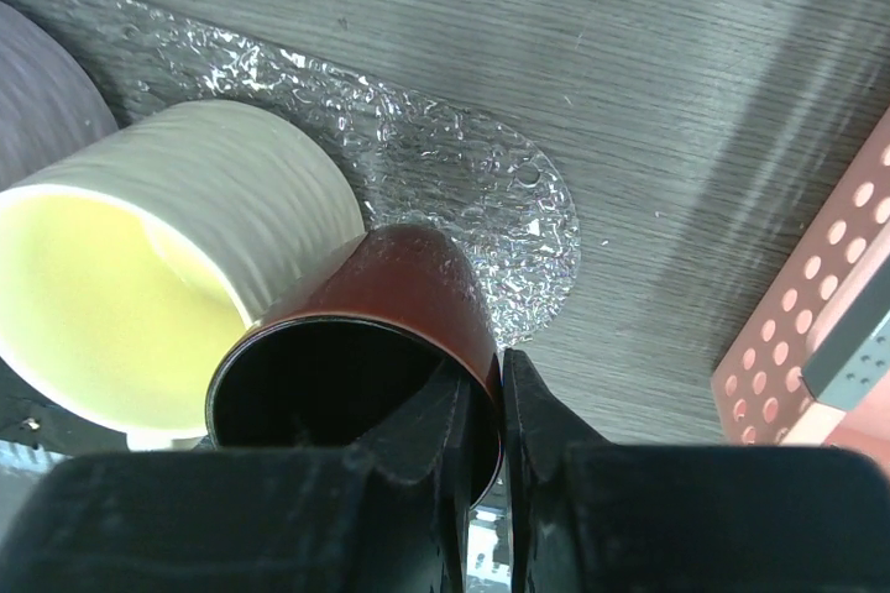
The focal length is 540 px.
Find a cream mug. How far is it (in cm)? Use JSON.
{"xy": [140, 250], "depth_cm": 21.4}
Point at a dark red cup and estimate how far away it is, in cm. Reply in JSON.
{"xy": [381, 315], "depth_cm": 10.6}
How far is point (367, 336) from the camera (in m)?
0.16
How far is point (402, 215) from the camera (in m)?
0.22
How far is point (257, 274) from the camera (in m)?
0.15
